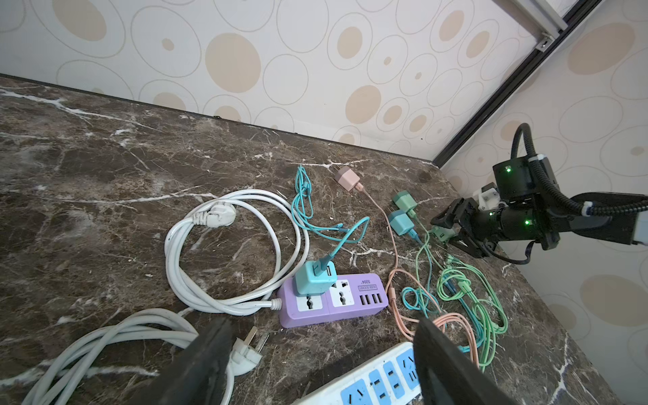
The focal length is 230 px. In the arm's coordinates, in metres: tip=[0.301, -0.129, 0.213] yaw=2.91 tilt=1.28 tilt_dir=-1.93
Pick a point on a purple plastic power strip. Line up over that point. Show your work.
Purple plastic power strip: pixel (356, 297)
Spot straight below the gripper: (238, 401)
Gap right in the image: about 0.132 m
Gap up in the image: about 0.108 m
Image right, in the arm's axes = (cos(yaw), sin(yaw)) = (cos(2.91), sin(2.91)) = (-0.973, 0.230)
Image up, in the arm's axes = (-sin(yaw), cos(yaw)) = (-0.230, -0.973)
Move = gap right * image right + gap up * image up = 0.132 * (-0.973, 0.230) + 0.108 * (-0.230, -0.973) = (-0.153, -0.075) m
Goal = tip + move = (0.301, -0.129) + (-0.153, -0.075) = (0.148, -0.204) m
Distance to move = sqrt((-0.153)^2 + (-0.075)^2) = 0.170 m
Lined up already (within 0.02 m)? 0.170 >= 0.02, so no
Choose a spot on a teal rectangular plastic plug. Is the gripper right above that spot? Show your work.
Teal rectangular plastic plug: pixel (316, 279)
Spot straight below the gripper: (238, 401)
Gap right in the image: about 0.051 m
Gap up in the image: about 0.096 m
Image right, in the arm's axes = (cos(yaw), sin(yaw)) = (cos(2.91), sin(2.91)) = (-0.973, 0.230)
Image up, in the arm's axes = (-sin(yaw), cos(yaw)) = (-0.230, -0.973)
Move = gap right * image right + gap up * image up = 0.051 * (-0.973, 0.230) + 0.096 * (-0.230, -0.973) = (-0.072, -0.082) m
Goal = tip + move = (0.301, -0.129) + (-0.072, -0.082) = (0.229, -0.211) m
Distance to move = sqrt((-0.072)^2 + (-0.082)^2) = 0.109 m
Lined up (within 0.02 m)? 0.109 >= 0.02, so no
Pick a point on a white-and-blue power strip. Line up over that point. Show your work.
White-and-blue power strip: pixel (383, 381)
Spot straight below the gripper: (238, 401)
Gap right in the image: about 0.158 m
Gap up in the image: about 0.020 m
Image right, in the arm's axes = (cos(yaw), sin(yaw)) = (cos(2.91), sin(2.91)) = (-0.973, 0.230)
Image up, in the arm's axes = (-sin(yaw), cos(yaw)) = (-0.230, -0.973)
Move = gap right * image right + gap up * image up = 0.158 * (-0.973, 0.230) + 0.020 * (-0.230, -0.973) = (-0.158, 0.017) m
Goal = tip + move = (0.301, -0.129) + (-0.158, 0.017) = (0.143, -0.112) m
Distance to move = sqrt((-0.158)^2 + 0.017^2) = 0.159 m
Lined up already (within 0.02 m)? 0.159 >= 0.02, so no
